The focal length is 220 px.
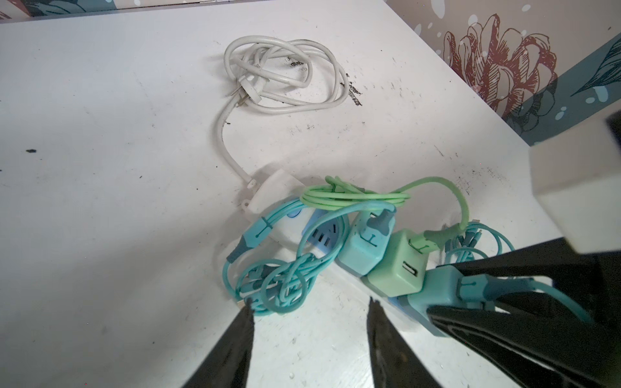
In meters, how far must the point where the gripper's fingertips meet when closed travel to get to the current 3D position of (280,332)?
0.11

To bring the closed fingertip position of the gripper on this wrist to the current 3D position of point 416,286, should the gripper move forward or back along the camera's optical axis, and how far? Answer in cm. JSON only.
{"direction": "forward", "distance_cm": 5.6}

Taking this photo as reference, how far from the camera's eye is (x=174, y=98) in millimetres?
244

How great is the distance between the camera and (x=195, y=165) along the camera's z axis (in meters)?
0.22

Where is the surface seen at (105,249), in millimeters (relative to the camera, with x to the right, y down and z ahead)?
(-160, 44, 171)

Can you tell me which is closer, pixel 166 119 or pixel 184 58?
pixel 166 119

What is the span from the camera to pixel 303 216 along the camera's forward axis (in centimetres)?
19.4

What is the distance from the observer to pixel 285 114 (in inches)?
11.02

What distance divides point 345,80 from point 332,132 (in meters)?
0.10

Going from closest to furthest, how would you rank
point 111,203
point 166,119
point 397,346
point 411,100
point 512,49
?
point 397,346 < point 111,203 < point 166,119 < point 411,100 < point 512,49

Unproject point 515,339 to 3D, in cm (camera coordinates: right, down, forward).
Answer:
(10.1, 6.9, 10.7)

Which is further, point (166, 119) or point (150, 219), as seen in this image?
point (166, 119)

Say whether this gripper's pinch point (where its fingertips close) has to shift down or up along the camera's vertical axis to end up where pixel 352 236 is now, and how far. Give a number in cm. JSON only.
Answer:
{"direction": "up", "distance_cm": 1.9}

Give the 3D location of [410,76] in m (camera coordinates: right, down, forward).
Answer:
(0.188, -0.196, 0.404)

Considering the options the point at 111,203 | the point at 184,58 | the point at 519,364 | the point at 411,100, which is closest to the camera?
the point at 519,364

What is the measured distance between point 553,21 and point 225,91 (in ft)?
1.86

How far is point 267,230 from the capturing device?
17.7 cm

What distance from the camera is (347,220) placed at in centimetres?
16.8

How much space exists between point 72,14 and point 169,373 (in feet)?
1.33

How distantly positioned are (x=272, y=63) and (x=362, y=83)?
0.477 ft

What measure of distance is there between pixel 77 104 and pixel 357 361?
344 millimetres

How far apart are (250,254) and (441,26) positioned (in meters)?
0.62

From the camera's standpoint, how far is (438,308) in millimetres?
140

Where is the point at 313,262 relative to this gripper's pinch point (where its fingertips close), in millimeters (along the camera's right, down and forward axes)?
(4, 0, 70)

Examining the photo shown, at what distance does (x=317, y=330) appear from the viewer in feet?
0.62

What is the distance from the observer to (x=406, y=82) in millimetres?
391

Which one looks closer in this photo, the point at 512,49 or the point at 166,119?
the point at 166,119
